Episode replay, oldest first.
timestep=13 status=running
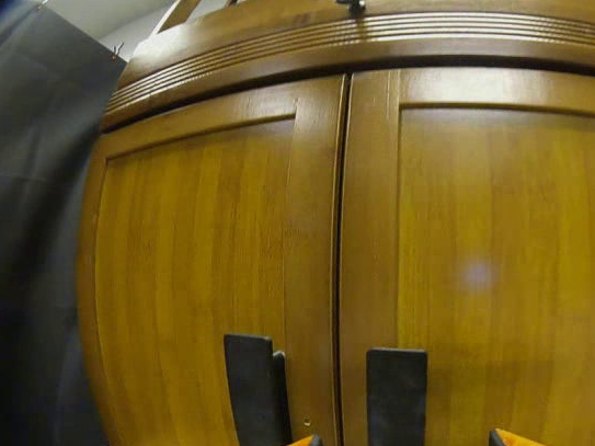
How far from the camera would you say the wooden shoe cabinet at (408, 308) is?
7.3 inches.

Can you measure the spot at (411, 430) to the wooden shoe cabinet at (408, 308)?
3.1 inches.

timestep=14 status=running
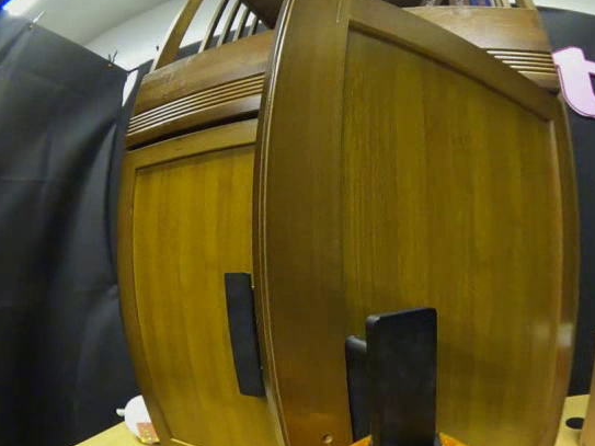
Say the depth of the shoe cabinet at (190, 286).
16.7 inches.

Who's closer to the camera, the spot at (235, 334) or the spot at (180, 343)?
The spot at (235, 334).

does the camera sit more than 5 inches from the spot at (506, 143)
Yes.

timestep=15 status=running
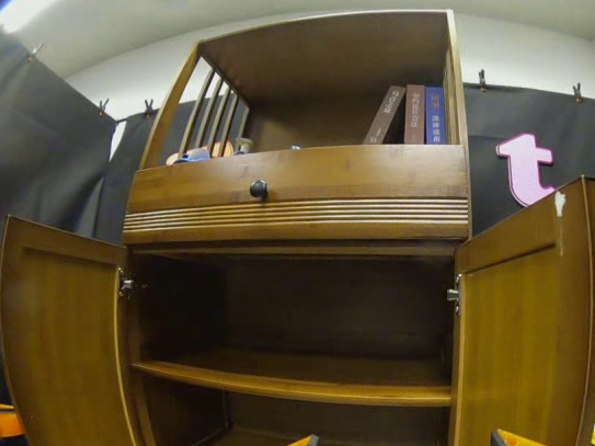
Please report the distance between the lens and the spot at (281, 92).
39.6 inches.

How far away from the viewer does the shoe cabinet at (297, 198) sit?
19.5 inches.

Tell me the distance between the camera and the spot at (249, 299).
35.4 inches.

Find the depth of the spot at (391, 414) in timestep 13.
6.1 inches.

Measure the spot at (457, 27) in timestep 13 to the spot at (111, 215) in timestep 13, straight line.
13.2 inches.

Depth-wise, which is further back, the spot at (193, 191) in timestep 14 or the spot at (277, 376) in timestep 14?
The spot at (193, 191) in timestep 14.

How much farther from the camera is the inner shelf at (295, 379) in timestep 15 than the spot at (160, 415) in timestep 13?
10.3 inches.

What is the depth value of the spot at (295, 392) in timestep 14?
5.7 inches.

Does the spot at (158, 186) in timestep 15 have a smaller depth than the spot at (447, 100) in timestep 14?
No.

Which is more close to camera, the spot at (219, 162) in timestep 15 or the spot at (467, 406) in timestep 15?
The spot at (467, 406) in timestep 15.

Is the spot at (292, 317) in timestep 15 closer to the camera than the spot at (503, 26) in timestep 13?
No.

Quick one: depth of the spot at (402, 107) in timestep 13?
8.1 inches.

